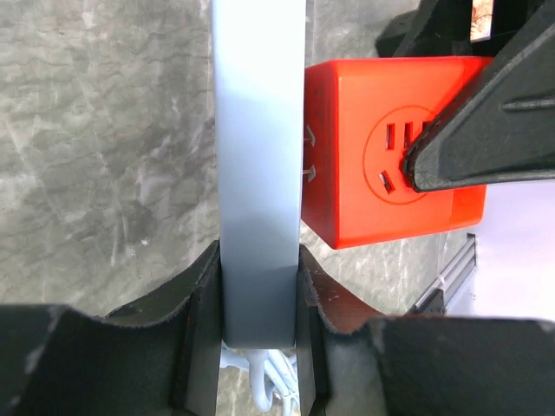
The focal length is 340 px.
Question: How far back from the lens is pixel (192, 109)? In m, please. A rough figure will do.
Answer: Approximately 0.23 meters.

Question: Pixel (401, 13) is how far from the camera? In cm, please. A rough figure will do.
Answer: Somewhere near 41 centimeters.

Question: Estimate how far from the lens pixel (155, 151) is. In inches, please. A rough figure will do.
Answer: That's 8 inches.

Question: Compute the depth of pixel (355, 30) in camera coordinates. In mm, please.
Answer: 344 millimeters or so.

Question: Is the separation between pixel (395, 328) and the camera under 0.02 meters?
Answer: no

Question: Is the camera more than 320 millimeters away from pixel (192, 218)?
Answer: no

